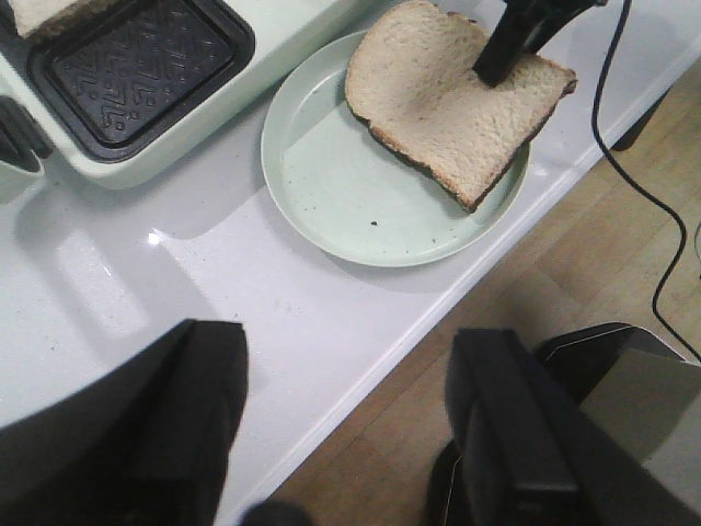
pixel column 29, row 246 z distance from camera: 392 millimeters
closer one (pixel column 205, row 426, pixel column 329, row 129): pixel column 205, row 426
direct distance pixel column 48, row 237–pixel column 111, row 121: 106 millimeters
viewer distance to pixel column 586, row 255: 1140 millimeters
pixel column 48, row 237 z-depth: 393 millimeters
